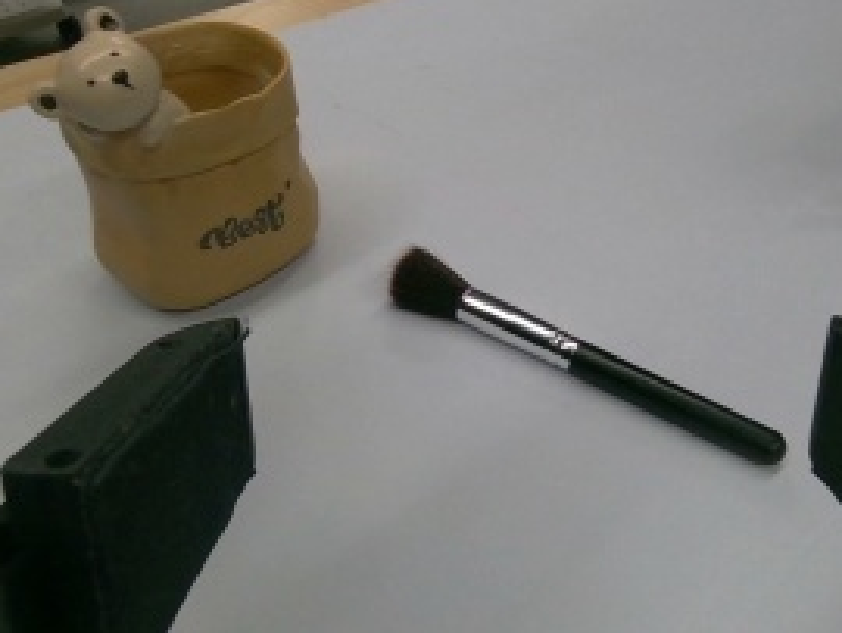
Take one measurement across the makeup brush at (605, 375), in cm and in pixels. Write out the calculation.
Physical size ≈ 14.5 cm
Opposite edges: (394, 270), (779, 462)
Apparent size = √((779 - 394)² + (462 - 270)²) = 430 px
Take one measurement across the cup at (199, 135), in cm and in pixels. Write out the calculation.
Physical size ≈ 7.4 cm
Opposite edges: (88, 184), (294, 94)
Apparent size = √((294 - 88)² + (184 - 94)²) = 225 px
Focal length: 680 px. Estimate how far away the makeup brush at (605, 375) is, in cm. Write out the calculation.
Depth = focal length × physical size / apparent size = 680 × 14.5 / 430 = 22.9 cm
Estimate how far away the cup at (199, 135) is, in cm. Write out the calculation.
Depth = focal length × physical size / apparent size = 680 × 7.4 / 225 = 22.4 cm
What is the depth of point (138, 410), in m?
0.071
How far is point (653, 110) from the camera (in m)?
0.364
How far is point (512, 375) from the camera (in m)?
0.240
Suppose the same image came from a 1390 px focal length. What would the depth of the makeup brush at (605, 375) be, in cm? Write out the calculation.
Depth = focal length × physical size / apparent size = 1390 × 14.5 / 430 = 46.9 cm
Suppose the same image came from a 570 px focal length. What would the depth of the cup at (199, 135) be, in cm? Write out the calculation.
Depth = focal length × physical size / apparent size = 570 × 7.4 / 225 = 18.7 cm
